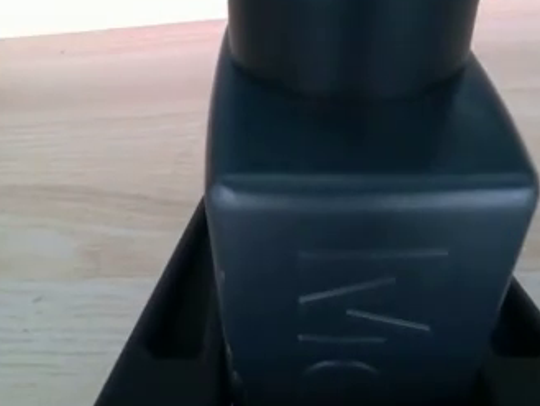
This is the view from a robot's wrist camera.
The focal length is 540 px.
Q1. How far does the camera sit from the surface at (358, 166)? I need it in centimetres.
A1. 5.8 cm.

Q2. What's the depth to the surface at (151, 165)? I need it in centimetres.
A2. 26.9 cm.

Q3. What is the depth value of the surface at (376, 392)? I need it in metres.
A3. 0.075 m.

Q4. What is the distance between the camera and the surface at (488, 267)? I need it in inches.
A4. 2.4 in.

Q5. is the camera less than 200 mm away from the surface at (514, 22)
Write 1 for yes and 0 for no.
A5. 0

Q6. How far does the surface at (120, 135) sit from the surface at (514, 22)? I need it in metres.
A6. 0.260 m.

